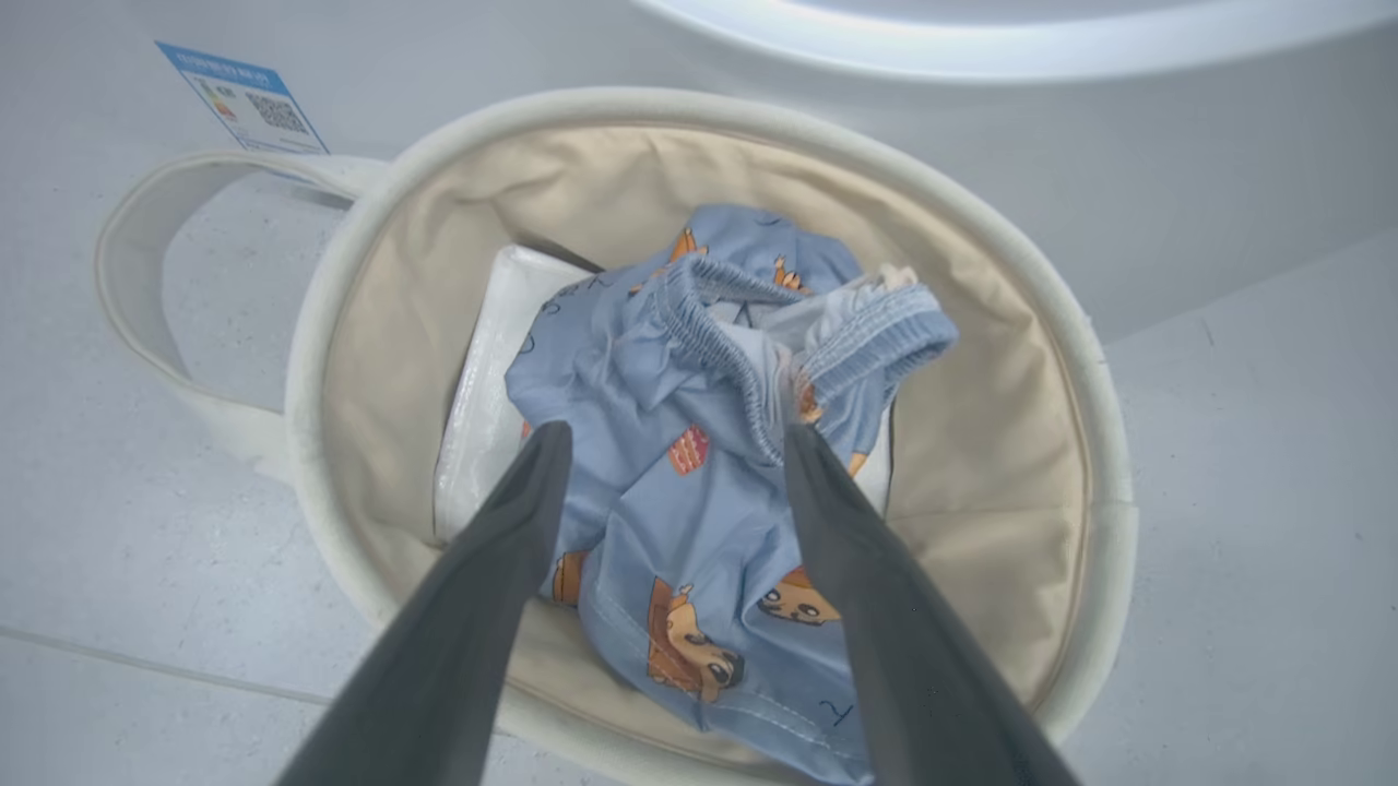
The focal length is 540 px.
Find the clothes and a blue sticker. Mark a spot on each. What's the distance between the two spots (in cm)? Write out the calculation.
Clothes: pixel (654, 360), depth: about 19.2 cm
Blue sticker: pixel (244, 96), depth: about 30.3 cm
Difference in the image plane: about 30.0 cm
Depth difference = 30.3 - 19.2 = 11.1 cm
Total distance = sqrt(difference in the image plane^2 + depth difference^2) = sqrt(30.0^2 + 11.1^2) = 32.0 cm
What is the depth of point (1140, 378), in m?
0.500
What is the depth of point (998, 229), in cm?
23.3
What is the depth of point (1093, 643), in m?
0.186
